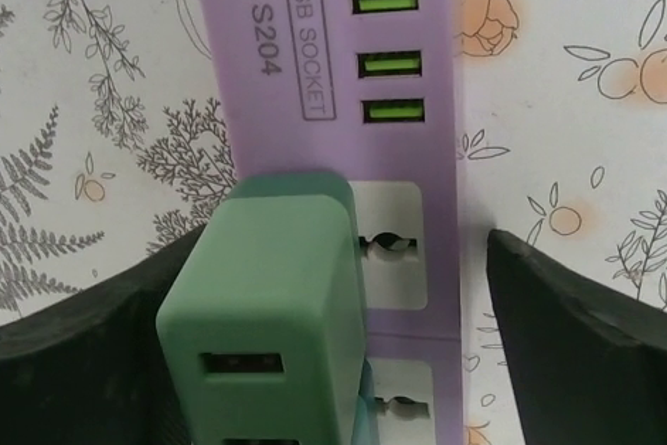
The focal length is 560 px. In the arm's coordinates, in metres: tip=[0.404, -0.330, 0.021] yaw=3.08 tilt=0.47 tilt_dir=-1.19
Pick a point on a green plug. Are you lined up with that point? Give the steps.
Green plug: at (274, 346)
Where the gripper would land: (354, 239)
Error right in the image ~ 0.004 m
Error up in the image ~ 0.023 m, ignoring height (the point only appears below the landing spot because of the viewpoint)
Image right, in the arm's axes = (cos(yaw), sin(yaw)) = (cos(3.08), sin(3.08)) = (-0.998, 0.062)
Image up, in the arm's axes = (-sin(yaw), cos(yaw)) = (-0.062, -0.998)
Move = error right * image right + error up * image up = 0.004 * (-0.998, 0.062) + 0.023 * (-0.062, -0.998) = (-0.005, -0.023) m
New position = tip + move = (0.404, -0.330) + (-0.005, -0.023) = (0.399, -0.353) m
Length of the move = sqrt((-0.005)**2 + (-0.023)**2) = 0.024 m
Lined up (within 0.02 m)? 0.024 >= 0.02, so no
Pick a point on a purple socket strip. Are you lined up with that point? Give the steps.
Purple socket strip: at (315, 14)
Where the gripper would land: (354, 239)
Error right in the image ~ -0.003 m
Error up in the image ~ 0.062 m
Image right, in the arm's axes = (cos(yaw), sin(yaw)) = (cos(3.08), sin(3.08)) = (-0.998, 0.062)
Image up, in the arm's axes = (-sin(yaw), cos(yaw)) = (-0.062, -0.998)
Move = error right * image right + error up * image up = -0.003 * (-0.998, 0.062) + 0.062 * (-0.062, -0.998) = (-0.001, -0.062) m
New position = tip + move = (0.404, -0.330) + (-0.001, -0.062) = (0.403, -0.392) m
Length of the move = sqrt((-0.001)**2 + (-0.062)**2) = 0.062 m
Lined up (within 0.02 m)? 0.062 >= 0.02, so no
